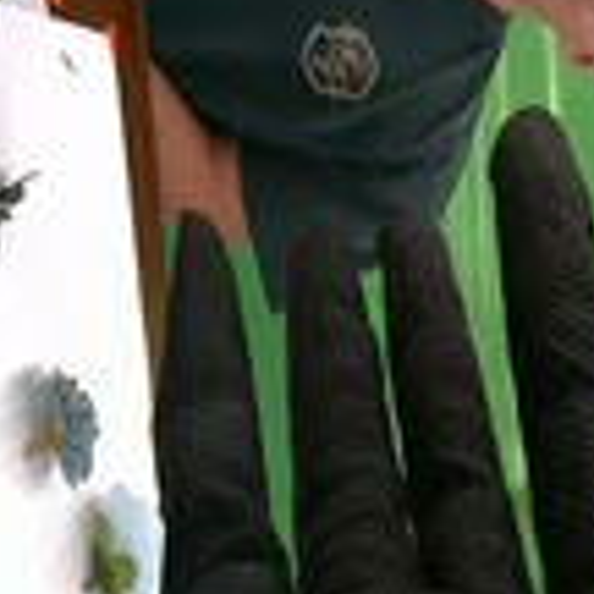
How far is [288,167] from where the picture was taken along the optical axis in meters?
0.64

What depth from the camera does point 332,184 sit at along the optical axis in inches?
25.21

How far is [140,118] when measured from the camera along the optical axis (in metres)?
0.48

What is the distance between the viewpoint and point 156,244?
49.4 centimetres

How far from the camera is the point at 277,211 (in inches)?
25.46

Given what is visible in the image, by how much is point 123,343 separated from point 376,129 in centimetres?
29.1

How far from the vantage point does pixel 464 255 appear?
138.5 centimetres

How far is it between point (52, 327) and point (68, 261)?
0.095 ft

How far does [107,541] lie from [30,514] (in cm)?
5.2

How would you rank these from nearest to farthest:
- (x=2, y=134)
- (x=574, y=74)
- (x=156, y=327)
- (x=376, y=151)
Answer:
1. (x=2, y=134)
2. (x=156, y=327)
3. (x=376, y=151)
4. (x=574, y=74)

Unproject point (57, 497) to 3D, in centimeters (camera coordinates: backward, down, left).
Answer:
(-34.8, 5.8, 11.9)

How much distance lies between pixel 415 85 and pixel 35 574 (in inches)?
16.40

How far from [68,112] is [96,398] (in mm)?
93

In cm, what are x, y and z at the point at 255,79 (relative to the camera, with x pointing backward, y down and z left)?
(-62.3, -11.8, 3.6)

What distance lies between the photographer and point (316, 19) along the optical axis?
0.60 meters

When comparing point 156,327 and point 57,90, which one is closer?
point 57,90

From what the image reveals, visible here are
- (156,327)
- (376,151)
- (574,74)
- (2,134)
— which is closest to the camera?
(2,134)

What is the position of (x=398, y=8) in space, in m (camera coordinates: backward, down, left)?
(-0.590, -0.156, -0.099)

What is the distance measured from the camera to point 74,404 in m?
0.33

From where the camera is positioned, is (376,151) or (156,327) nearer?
(156,327)

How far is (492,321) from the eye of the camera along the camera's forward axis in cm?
137.8

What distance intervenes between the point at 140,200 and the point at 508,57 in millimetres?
1103
